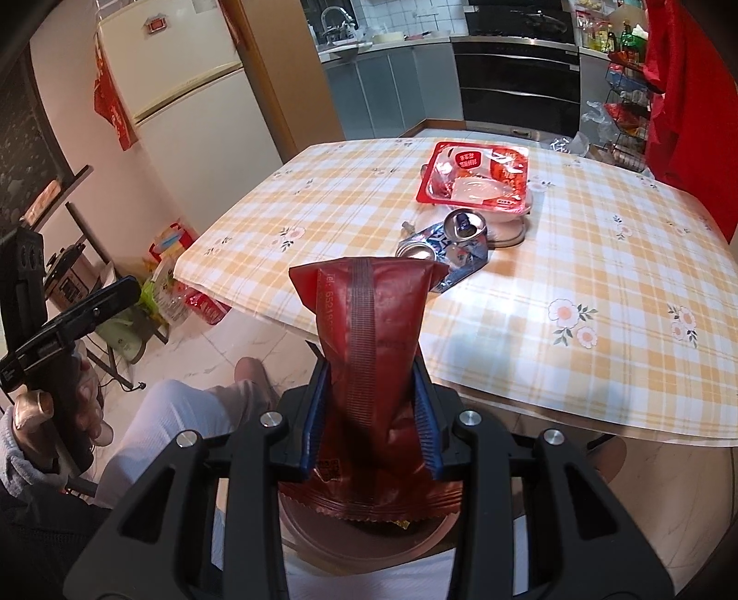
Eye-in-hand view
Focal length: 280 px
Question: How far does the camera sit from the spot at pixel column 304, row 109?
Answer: 1012 mm.

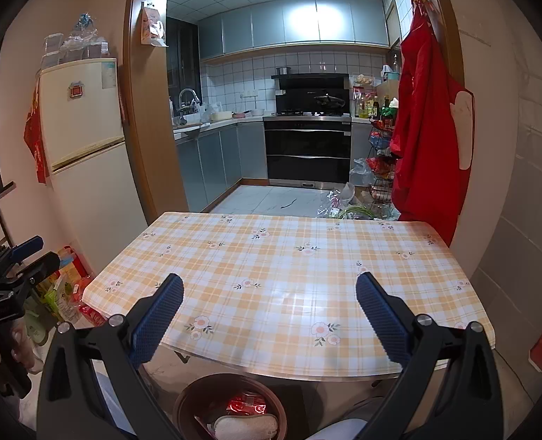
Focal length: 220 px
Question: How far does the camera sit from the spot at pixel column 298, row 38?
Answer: 1700 mm.

